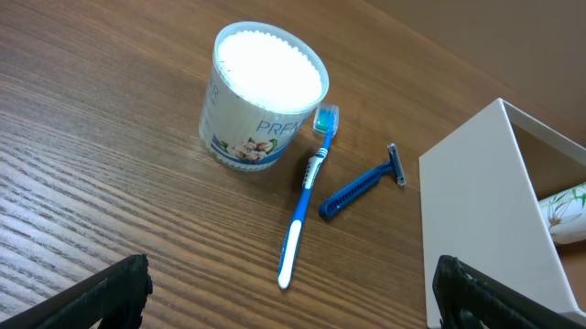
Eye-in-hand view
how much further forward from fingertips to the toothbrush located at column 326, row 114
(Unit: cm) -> 22.7 cm
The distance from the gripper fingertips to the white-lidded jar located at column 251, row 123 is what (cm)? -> 11.7 cm
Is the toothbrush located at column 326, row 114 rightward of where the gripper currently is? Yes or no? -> yes
